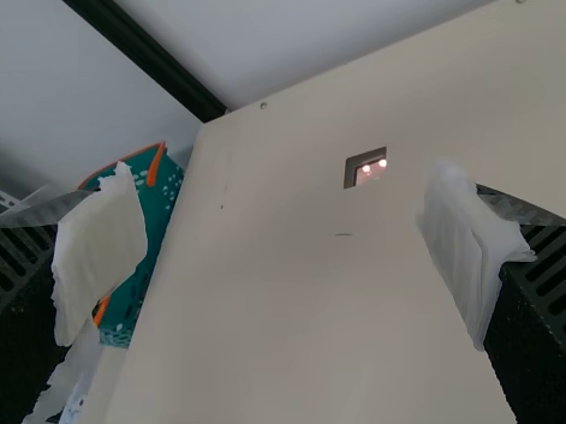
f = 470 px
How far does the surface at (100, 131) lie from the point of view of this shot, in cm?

109.5 cm.

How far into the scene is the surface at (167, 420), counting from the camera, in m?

0.614 m.

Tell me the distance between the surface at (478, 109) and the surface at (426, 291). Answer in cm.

22.9 cm.

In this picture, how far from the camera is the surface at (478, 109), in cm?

54.3 cm.

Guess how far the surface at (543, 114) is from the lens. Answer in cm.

48.6 cm.

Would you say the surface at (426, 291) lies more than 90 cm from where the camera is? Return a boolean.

False

